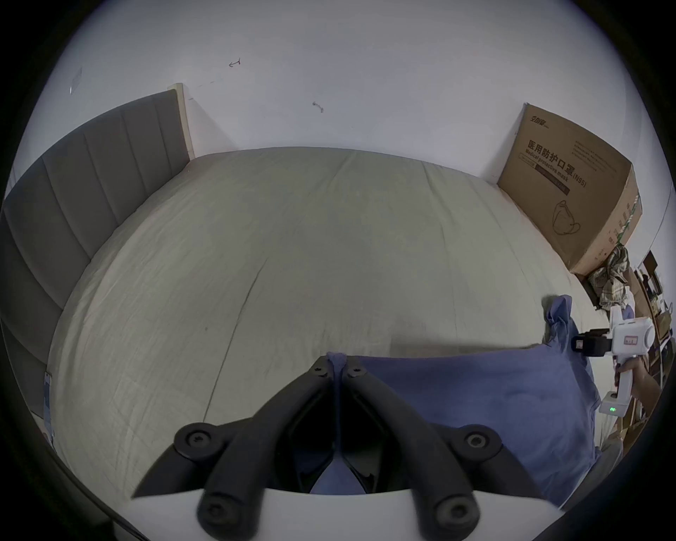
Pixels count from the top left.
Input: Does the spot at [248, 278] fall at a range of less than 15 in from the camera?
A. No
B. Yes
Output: B. Yes
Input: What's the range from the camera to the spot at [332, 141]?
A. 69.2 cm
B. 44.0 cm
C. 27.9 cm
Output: A. 69.2 cm
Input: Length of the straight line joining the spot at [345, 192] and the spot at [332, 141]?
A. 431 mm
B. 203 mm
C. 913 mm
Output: A. 431 mm
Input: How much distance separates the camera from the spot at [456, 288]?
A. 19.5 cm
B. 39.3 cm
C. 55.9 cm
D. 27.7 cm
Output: D. 27.7 cm
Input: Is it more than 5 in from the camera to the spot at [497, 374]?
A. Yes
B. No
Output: A. Yes
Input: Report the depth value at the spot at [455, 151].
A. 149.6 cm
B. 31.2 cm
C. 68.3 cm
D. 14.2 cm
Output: C. 68.3 cm
